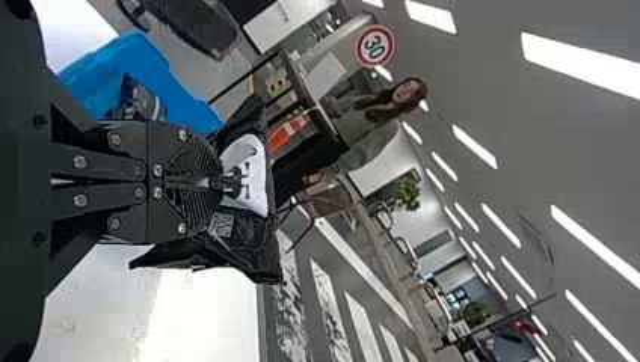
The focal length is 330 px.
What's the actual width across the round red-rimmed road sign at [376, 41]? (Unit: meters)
around 0.41m

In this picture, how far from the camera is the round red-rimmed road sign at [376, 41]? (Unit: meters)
around 3.57m

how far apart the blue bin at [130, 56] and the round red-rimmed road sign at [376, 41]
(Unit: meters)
around 3.41m

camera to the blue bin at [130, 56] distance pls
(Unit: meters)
around 0.55m

